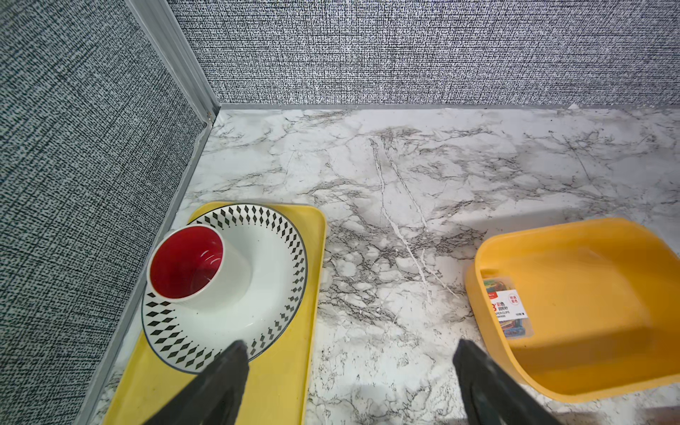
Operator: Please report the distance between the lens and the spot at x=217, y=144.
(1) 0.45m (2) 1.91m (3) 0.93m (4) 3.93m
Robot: 1
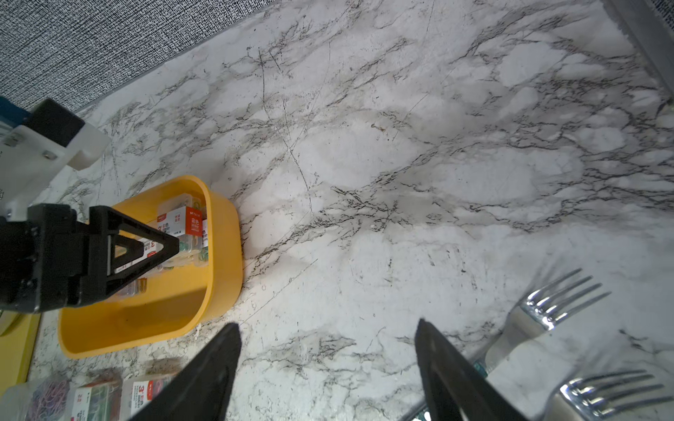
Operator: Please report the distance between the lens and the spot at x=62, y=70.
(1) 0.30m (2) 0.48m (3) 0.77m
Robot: 2
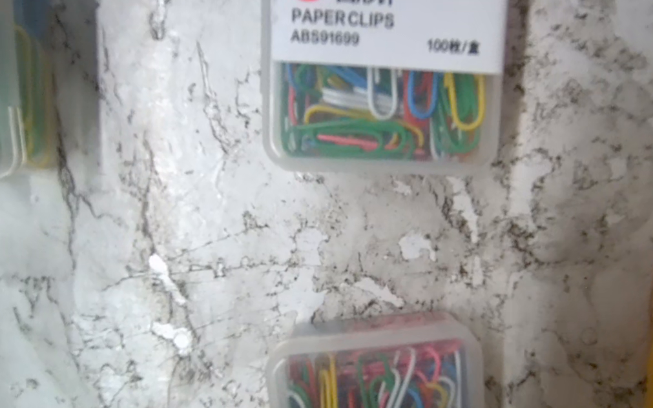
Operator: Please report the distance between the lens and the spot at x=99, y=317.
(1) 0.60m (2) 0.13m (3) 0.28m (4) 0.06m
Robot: 2
